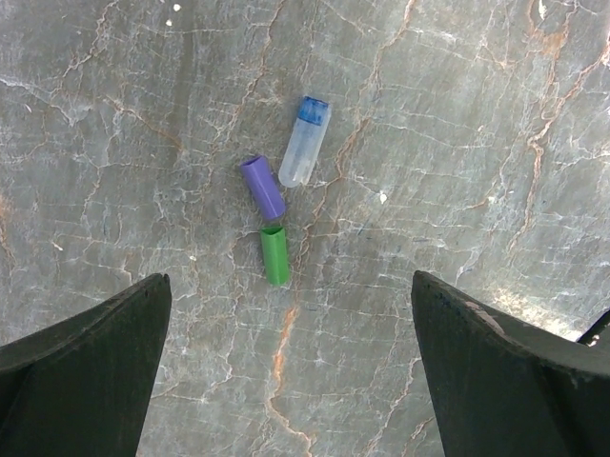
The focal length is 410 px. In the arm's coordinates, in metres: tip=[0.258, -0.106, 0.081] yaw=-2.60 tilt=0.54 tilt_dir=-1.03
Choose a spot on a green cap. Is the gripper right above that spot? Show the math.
Green cap: at (273, 233)
Spot straight below the gripper: (291, 218)
Gap right in the image ≈ -0.009 m
Gap up in the image ≈ -0.006 m
Image right, in the arm's axes = (cos(yaw), sin(yaw)) = (cos(-2.60), sin(-2.60)) = (-0.857, -0.516)
Image up, in the arm's axes = (-sin(yaw), cos(yaw)) = (0.516, -0.857)
Move = gap right × image right + gap up × image up = -0.009 × (-0.857, -0.516) + (-0.006) × (0.516, -0.857) = (0.005, 0.010) m
Target = tip + move = (0.258, -0.106) + (0.005, 0.010) = (0.263, -0.096) m
Length of the move = √(0.005² + 0.010²) = 0.011 m
Lined up (within 0.02 m)? 0.011 < 0.02, so yes
